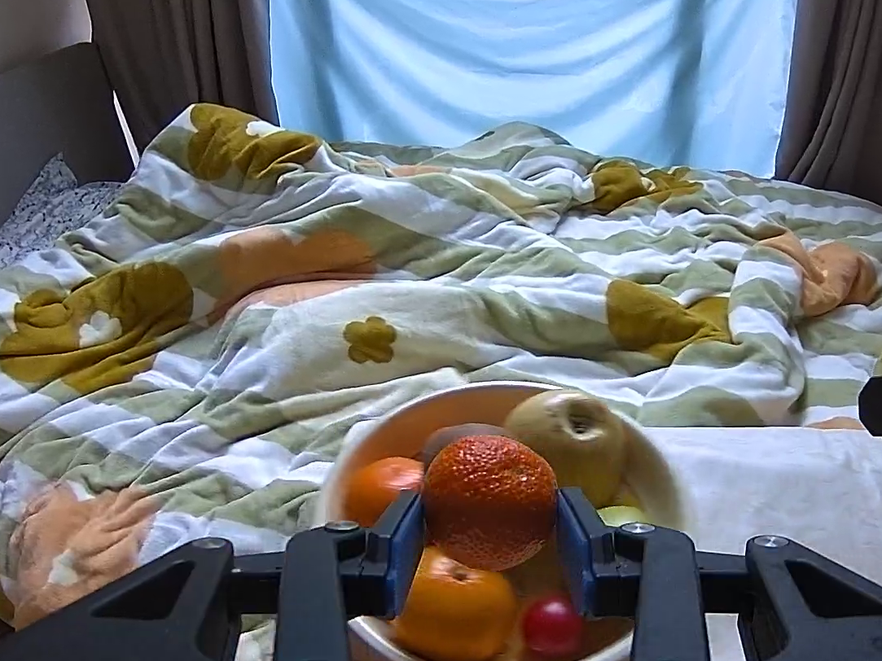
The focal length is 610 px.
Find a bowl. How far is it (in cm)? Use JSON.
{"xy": [402, 431], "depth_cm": 35.7}
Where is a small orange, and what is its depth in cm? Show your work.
Position in the image: (489, 489)
Endpoints: (489, 435), (489, 569)
Apparent size = 569 - 435 = 134 px
Actual size ≈ 3.3 cm
Depth = focal length * actual size / apparent size = 610 * 3.3 / 134 = 15.0 cm
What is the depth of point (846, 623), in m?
0.066
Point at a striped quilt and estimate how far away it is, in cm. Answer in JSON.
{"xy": [163, 379], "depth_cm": 73.3}
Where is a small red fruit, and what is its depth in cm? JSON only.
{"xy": [552, 625], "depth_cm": 25.7}
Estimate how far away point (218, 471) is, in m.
0.602
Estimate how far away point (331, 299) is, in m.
0.763
